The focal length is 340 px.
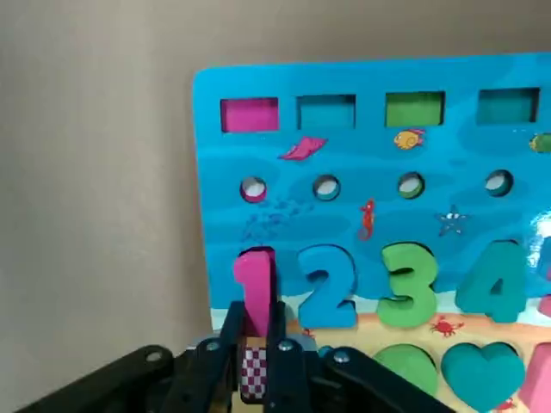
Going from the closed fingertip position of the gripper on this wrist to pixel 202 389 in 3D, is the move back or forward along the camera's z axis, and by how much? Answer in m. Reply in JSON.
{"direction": "back", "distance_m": 0.074}

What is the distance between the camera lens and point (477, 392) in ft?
0.530

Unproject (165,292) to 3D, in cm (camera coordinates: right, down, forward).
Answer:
(-5.7, 4.1, 17.0)

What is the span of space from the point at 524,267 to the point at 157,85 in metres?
0.184

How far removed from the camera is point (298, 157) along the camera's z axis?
0.146 m

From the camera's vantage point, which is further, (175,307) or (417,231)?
(175,307)

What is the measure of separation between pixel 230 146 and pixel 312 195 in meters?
0.042

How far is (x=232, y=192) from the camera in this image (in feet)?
0.494

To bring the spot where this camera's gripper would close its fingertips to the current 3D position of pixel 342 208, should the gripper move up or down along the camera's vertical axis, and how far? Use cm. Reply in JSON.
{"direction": "up", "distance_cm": 5.2}

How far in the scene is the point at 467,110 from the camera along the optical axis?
0.140 meters

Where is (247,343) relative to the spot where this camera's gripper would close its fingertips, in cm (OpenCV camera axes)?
(-0.7, 1.6, 1.2)

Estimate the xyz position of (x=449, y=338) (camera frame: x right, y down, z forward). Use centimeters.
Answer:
(8.5, 6.2, 16.3)

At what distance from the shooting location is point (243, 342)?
5.57 inches

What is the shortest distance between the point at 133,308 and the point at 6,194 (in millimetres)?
83

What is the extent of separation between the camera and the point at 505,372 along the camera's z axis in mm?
159

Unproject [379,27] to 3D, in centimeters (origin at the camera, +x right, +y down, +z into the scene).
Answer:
(4.3, -7.8, 13.9)

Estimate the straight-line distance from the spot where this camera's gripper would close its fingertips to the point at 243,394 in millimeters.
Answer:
50

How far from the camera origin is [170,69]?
14.6cm

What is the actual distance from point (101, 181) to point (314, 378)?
12.9 centimetres

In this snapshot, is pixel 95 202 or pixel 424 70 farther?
pixel 95 202

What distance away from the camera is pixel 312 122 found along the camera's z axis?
14.6cm

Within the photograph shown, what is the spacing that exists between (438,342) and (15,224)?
21.8 cm

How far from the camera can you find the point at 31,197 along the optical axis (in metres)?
0.162

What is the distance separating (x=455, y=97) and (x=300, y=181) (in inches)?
2.91

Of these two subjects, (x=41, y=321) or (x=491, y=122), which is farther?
(x=41, y=321)
